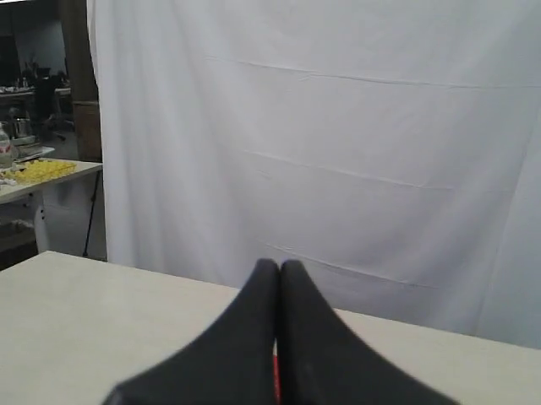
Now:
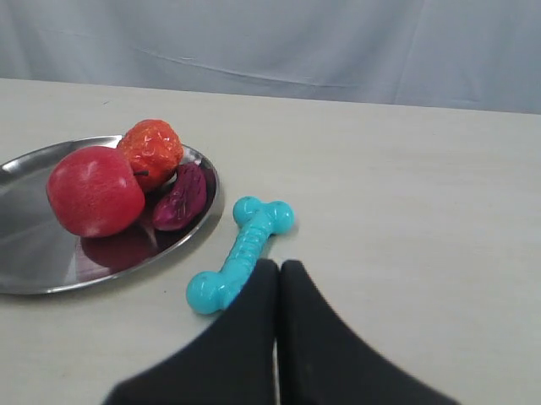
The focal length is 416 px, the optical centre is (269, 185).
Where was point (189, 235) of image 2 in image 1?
out of view
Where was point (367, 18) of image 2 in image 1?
[450, 234]
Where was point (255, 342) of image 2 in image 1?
on the gripper
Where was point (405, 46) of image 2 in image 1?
[488, 261]
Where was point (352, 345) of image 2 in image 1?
on the gripper
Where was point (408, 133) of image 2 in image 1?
[486, 372]
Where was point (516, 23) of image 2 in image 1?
out of view
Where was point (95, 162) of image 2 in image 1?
out of view
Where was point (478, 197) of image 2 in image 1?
out of view
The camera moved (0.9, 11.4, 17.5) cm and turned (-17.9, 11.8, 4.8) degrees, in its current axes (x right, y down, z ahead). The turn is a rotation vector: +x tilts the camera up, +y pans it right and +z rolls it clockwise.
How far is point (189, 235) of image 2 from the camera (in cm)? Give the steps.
In image 1: out of view, so can't triangulate
Depth by eye ≈ 36.6 cm
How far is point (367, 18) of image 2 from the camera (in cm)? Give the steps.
In image 1: (450, 234)
Lens distortion: small
Corrected for the turn = (450, 234) rotated by (17.9, -11.8, -4.8) degrees = (355, 92)
Shift in y = 92 - 18 = 74 px
Pixels from centre = 92 - 185 = -93 px
Depth = (focal length * move down - pixels from centre * move ahead) / shift = (416 * 11.4 - (-93) * 17.5) / 74 = (4742.4 - (-1627.5)) / 74 = 6369.9 / 74 = 86.1 cm
